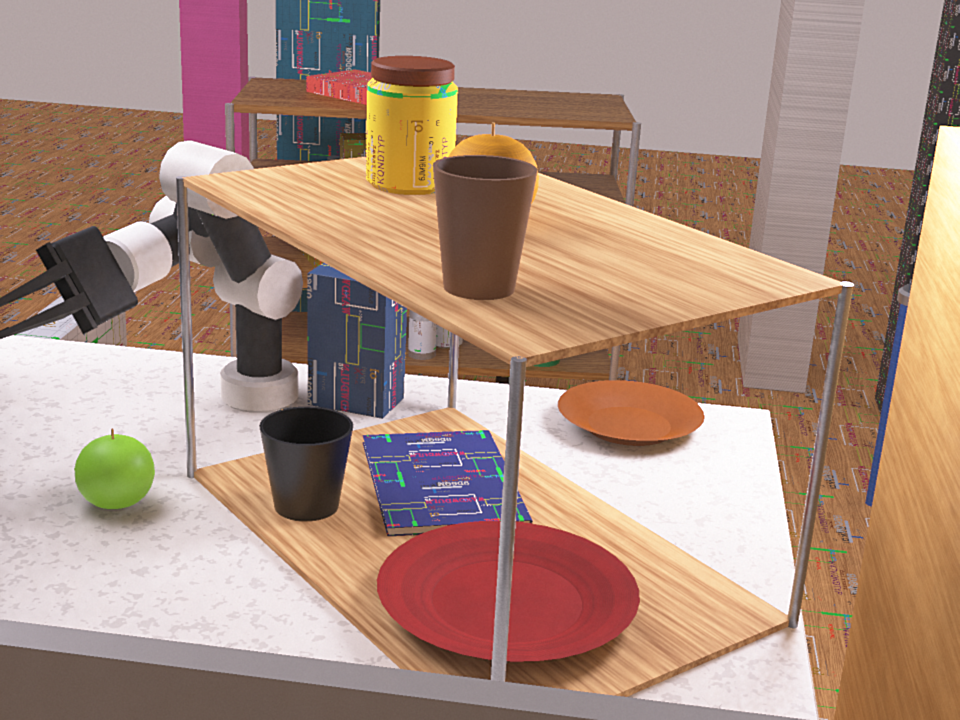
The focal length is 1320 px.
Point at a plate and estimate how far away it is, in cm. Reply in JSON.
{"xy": [547, 591], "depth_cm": 108.7}
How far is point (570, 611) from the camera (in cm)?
106.1
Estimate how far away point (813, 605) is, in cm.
233.0
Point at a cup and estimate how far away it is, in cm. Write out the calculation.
Pixel: (482, 222)
Edges: (485, 155), (485, 299)
Apparent size = 299 − 155 = 144 px
Actual size ≈ 10.4 cm
Distance = focal length × actual size ÷ apparent size = 1320 × 10.4 ÷ 144 = 95.3 cm
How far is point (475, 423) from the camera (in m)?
1.398
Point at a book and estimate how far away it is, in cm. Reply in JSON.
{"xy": [437, 479], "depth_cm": 125.4}
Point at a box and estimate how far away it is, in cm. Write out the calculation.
Pixel: (353, 345)
Edges: (308, 340), (405, 341)
Apparent size = √((405 − 308)² + (341 − 340)²) = 97 px
Actual size ≈ 10.4 cm
Distance = focal length × actual size ÷ apparent size = 1320 × 10.4 ÷ 97 = 141.5 cm
